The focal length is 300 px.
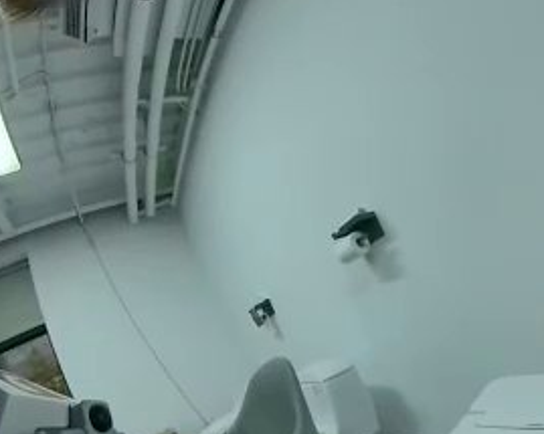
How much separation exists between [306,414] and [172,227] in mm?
2819

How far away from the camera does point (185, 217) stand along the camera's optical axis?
3.04 meters

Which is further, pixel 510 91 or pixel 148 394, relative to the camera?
pixel 148 394

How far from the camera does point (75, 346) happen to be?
7.662 feet

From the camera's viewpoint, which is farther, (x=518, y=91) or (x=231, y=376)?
(x=231, y=376)

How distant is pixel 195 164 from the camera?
251.1 cm

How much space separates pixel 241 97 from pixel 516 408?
70.95 inches

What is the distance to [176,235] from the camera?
3118 millimetres

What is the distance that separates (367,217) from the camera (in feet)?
3.46

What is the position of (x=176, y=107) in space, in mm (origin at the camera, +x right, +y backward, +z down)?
(-780, -2624, -906)

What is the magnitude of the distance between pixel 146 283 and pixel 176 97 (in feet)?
5.29

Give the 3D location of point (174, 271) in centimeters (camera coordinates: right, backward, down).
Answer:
(-93.2, -292.4, 48.2)

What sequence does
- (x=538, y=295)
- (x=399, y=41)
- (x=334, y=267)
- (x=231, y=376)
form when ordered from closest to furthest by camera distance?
(x=538, y=295) → (x=399, y=41) → (x=334, y=267) → (x=231, y=376)

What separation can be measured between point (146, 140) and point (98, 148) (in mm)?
539

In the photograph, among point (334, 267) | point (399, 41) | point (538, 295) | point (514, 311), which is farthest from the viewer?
point (334, 267)

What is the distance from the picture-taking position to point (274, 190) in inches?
63.53

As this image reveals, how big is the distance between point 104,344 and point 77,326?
0.936ft

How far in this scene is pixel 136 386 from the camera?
2304mm

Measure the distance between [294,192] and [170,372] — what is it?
2.00 meters

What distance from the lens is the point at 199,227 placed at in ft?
9.05

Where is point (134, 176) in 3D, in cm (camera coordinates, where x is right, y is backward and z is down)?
(-111.0, -256.6, -36.0)

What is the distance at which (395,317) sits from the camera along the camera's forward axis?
103.1 centimetres

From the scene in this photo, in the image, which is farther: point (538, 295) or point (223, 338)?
point (223, 338)
